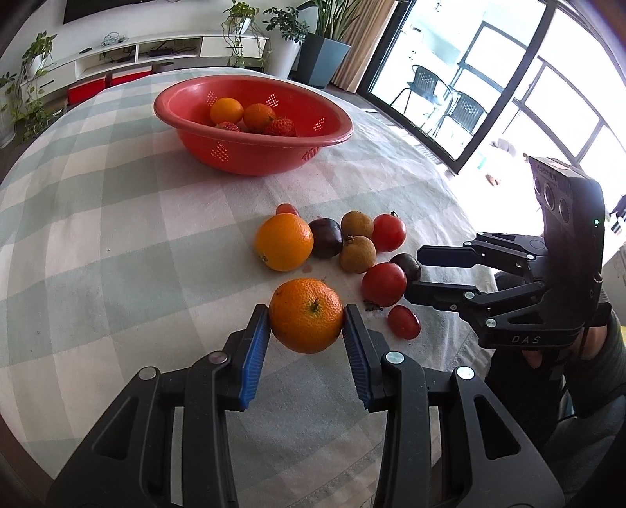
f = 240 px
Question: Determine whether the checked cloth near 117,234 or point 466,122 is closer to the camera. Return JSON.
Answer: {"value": "checked cloth near 117,234"}

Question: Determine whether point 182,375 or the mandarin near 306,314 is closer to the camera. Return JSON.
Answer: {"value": "point 182,375"}

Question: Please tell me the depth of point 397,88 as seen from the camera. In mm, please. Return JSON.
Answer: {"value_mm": 2107}

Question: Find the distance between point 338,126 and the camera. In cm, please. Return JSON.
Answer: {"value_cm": 21.6}

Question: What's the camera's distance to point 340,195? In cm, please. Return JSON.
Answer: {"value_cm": 23.7}

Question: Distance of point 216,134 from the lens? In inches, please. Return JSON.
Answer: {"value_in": 5.3}

